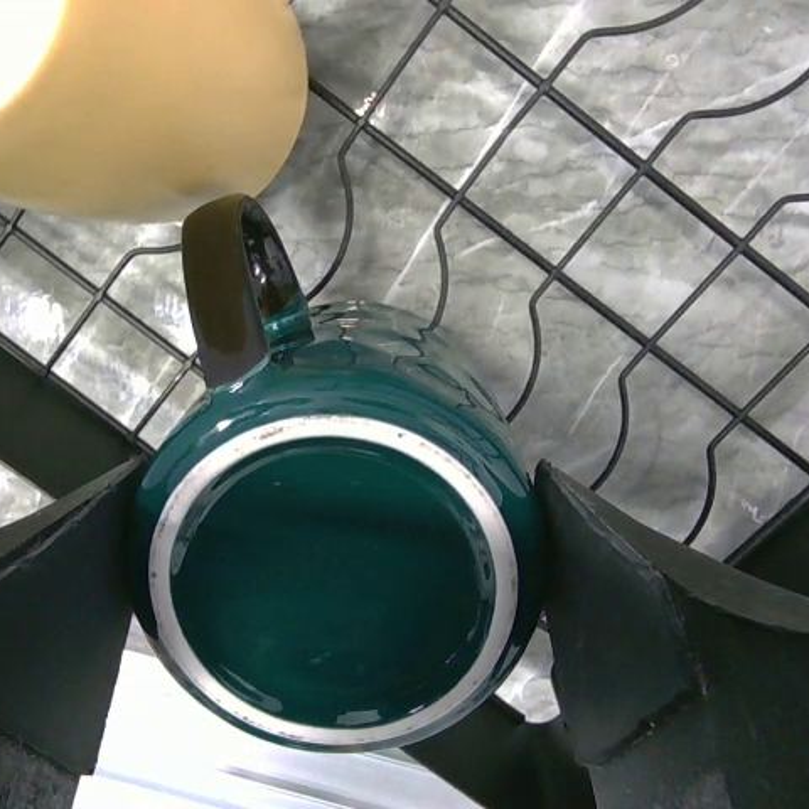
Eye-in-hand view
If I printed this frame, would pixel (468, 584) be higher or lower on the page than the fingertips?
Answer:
Lower.
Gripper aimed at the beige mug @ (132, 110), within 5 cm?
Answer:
No.
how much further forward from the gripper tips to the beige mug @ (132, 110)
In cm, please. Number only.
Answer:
3.0
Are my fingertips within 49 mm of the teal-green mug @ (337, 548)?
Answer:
Yes.
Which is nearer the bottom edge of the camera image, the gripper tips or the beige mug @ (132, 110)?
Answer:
The gripper tips.
